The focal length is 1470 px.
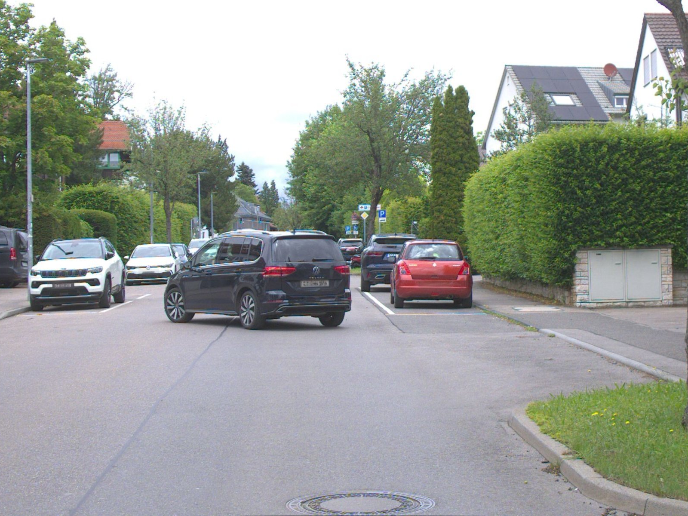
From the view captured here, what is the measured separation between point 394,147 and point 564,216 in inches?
1254

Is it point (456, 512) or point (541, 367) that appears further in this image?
point (541, 367)

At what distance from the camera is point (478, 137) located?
196ft

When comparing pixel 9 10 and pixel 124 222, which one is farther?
pixel 124 222

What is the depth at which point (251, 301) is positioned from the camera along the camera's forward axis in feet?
82.1

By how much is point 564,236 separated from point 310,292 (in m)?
8.63

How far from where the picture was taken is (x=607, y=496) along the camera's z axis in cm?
828

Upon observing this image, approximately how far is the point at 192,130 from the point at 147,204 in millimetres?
12822

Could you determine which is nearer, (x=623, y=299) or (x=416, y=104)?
(x=623, y=299)

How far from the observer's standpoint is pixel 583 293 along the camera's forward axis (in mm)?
31254

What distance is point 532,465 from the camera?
9978mm

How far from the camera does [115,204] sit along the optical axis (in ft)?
245

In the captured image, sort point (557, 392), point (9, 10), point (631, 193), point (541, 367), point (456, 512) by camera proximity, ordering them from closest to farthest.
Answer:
point (456, 512), point (557, 392), point (541, 367), point (631, 193), point (9, 10)

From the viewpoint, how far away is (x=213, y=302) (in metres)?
25.9

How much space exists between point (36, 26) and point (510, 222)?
2438cm

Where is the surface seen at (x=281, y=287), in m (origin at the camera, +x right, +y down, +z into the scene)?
(-1.03, 0.49, 24.07)

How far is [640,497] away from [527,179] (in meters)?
25.8

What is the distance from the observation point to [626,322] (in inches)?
999

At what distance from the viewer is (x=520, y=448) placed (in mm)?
10713

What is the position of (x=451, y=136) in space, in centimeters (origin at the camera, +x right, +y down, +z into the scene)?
(438, -488, 5982)

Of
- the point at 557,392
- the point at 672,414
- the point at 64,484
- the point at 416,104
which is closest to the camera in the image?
the point at 64,484

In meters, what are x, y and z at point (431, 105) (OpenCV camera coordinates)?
(3.77, -6.51, 63.31)

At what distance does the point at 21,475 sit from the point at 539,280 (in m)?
28.3
